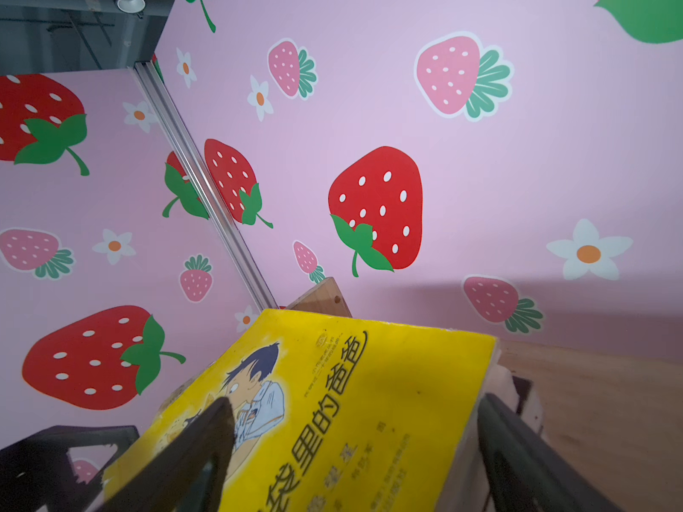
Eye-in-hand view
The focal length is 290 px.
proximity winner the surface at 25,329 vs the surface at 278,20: The surface at 278,20
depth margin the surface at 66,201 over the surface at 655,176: 321 mm
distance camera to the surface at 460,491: 91 mm
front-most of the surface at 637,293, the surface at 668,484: The surface at 668,484
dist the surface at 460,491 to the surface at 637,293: 294 mm
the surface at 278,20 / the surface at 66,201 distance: 477 mm
